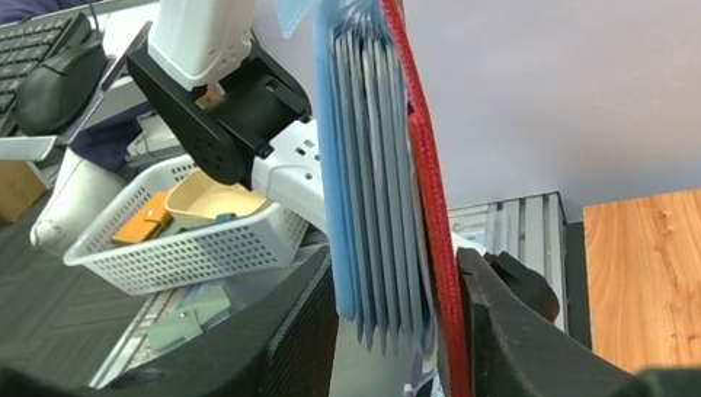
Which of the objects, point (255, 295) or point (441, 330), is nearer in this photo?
point (441, 330)

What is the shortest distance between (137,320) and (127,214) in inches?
7.21

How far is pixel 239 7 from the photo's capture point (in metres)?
0.431

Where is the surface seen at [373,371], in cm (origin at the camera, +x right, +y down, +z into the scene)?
(2.5, 17.6, 64.5)

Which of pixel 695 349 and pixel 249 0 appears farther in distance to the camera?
pixel 695 349

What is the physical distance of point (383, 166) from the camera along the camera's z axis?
11.7 cm

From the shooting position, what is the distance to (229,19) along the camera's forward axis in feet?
1.433

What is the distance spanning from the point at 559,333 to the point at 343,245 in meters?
0.045

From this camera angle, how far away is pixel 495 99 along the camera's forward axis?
71.4cm

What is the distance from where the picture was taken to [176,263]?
869 millimetres

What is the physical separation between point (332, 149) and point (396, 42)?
0.023 metres

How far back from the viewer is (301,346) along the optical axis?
0.336 ft

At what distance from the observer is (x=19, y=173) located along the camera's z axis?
4.033 metres

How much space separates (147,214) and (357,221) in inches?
35.64

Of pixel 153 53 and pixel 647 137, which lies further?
pixel 647 137

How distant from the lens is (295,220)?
844 mm

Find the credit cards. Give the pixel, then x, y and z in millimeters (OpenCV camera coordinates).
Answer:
[373, 186], at (5, -2, 118)

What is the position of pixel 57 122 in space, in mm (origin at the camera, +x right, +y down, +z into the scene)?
(-232, -61, 526)
